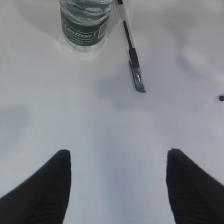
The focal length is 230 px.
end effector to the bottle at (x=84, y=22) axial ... 17.1 cm
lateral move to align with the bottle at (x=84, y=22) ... left by 3.7 cm
